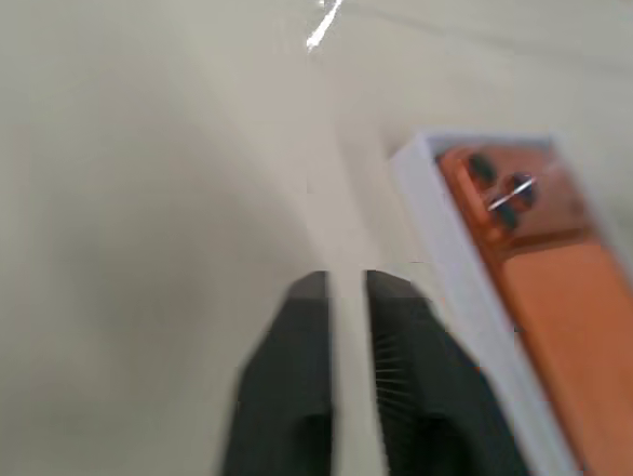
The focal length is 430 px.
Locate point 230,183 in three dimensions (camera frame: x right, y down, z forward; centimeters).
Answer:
(-3.1, -1.9, 15.3)

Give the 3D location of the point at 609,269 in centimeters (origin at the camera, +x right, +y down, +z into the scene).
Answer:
(12.9, 1.4, 18.9)

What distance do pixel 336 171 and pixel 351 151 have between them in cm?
1.6

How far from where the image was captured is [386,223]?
0.179 meters

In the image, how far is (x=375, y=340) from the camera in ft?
0.268

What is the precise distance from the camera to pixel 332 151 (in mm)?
184

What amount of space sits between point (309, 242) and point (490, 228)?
2.87 inches

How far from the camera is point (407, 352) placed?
68mm

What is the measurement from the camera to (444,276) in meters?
0.175

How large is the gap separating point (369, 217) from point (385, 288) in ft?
0.305

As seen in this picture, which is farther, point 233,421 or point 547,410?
point 547,410

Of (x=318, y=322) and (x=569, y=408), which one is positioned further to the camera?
(x=569, y=408)

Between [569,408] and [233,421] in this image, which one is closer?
[233,421]

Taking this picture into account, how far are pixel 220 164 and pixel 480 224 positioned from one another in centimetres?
10.3

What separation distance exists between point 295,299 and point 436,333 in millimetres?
26

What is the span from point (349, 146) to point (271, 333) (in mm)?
133

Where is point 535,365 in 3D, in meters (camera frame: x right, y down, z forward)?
(0.078, 0.045, 0.151)

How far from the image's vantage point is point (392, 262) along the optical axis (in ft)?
0.561

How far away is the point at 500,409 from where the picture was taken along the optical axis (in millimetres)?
64

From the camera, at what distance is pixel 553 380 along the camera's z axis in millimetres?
147

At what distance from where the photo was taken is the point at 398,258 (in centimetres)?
17.3
